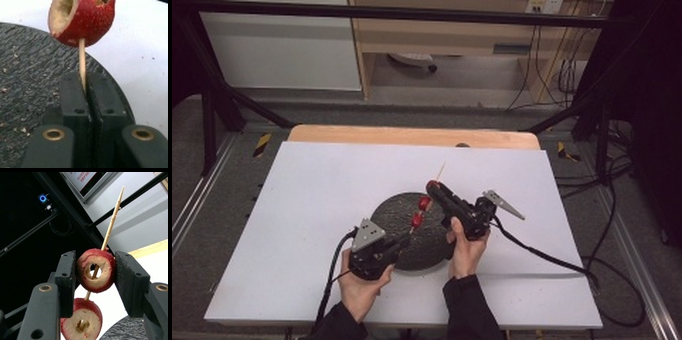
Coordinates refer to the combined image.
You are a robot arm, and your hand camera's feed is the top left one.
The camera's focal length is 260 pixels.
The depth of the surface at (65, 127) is 8 cm.
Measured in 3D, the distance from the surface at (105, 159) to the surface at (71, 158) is 2 cm.
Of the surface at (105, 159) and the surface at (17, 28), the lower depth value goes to the surface at (105, 159).
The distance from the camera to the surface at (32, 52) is 25 cm.
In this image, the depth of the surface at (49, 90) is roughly 22 cm.
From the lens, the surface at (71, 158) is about 6 cm away.
